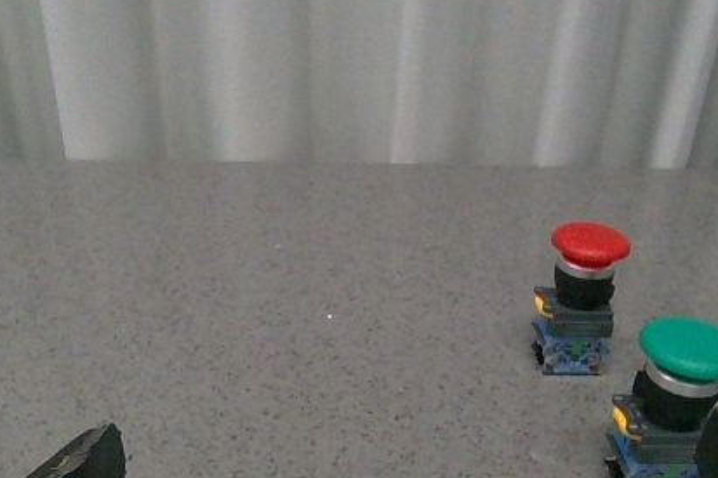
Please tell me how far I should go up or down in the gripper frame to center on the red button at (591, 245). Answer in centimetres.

down by 8.1 cm

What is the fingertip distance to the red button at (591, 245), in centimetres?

around 27.2 cm

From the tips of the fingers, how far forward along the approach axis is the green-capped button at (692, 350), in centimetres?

around 14.1 cm

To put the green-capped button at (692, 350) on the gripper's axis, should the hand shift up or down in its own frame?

down

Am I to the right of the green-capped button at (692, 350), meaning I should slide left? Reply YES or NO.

NO

